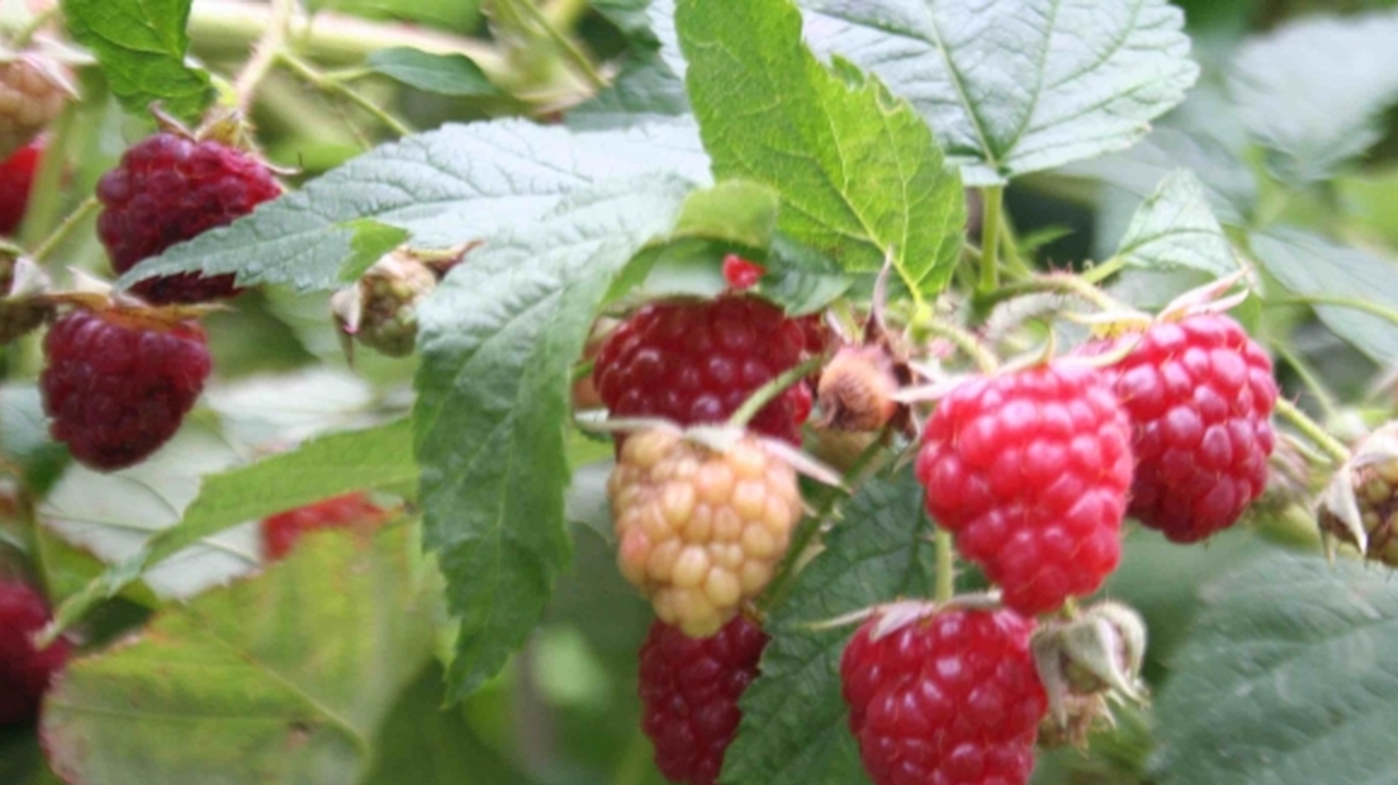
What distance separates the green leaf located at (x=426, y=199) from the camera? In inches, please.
8.7 in.

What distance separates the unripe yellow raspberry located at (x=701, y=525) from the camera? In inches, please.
8.2 in.

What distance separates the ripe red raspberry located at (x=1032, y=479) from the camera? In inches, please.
8.1 in.

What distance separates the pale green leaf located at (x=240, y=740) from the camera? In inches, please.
10.8 in.

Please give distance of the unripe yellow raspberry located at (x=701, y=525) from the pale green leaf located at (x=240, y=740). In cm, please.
9.2 cm.

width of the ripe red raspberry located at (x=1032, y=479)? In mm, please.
19 mm.

